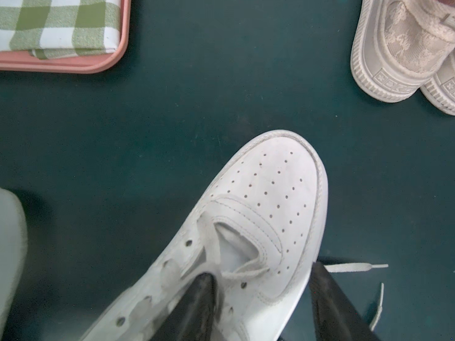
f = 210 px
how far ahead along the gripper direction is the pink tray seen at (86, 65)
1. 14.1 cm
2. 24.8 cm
1.

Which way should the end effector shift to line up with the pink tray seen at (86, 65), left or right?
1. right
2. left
2.

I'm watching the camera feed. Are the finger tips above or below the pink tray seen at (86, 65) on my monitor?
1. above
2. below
2.

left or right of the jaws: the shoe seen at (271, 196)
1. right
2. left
1.

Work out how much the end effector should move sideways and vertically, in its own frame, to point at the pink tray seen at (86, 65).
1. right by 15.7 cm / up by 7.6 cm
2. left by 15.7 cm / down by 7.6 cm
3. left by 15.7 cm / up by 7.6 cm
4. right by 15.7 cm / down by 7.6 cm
3.

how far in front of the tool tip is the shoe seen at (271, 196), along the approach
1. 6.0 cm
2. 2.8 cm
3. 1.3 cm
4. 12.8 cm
1.

